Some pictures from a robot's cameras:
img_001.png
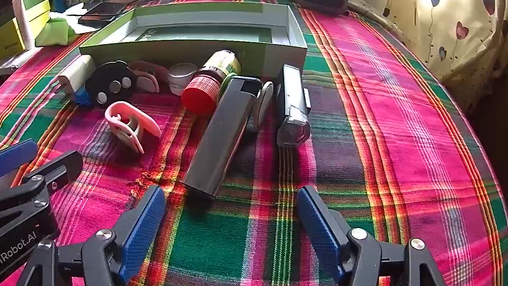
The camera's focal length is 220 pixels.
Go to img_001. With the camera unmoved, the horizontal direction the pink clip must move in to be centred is right.
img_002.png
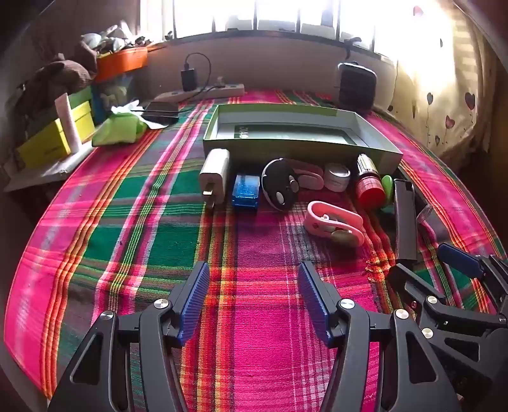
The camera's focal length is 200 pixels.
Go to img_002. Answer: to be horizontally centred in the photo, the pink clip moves left.
